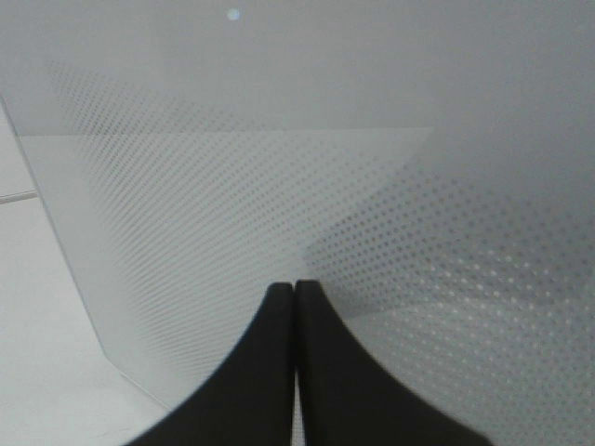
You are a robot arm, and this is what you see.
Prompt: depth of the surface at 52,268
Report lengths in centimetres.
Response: Estimated at 39 cm.

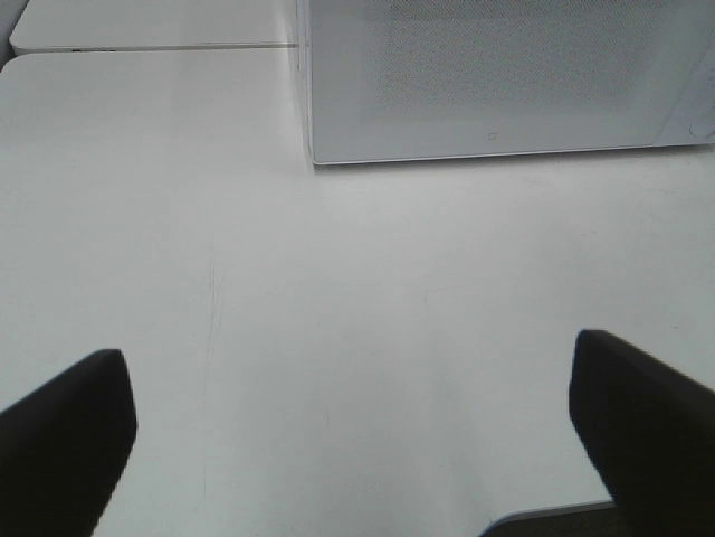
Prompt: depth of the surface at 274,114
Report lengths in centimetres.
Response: Estimated at 61 cm.

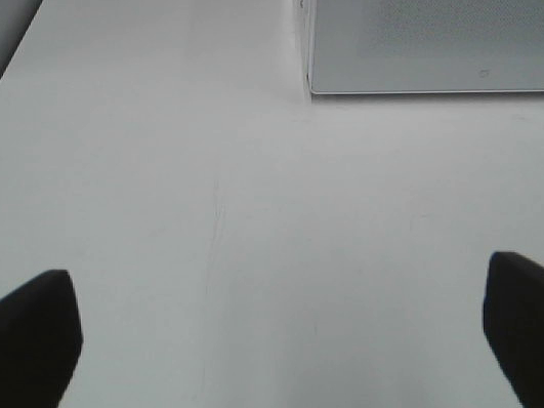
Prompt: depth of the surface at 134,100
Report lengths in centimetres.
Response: Estimated at 55 cm.

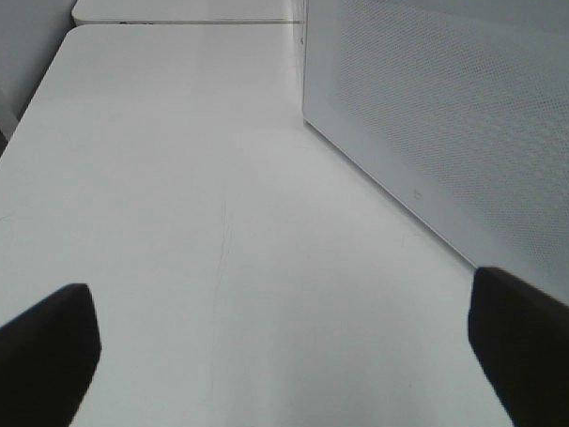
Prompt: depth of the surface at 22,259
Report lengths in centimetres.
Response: Estimated at 44 cm.

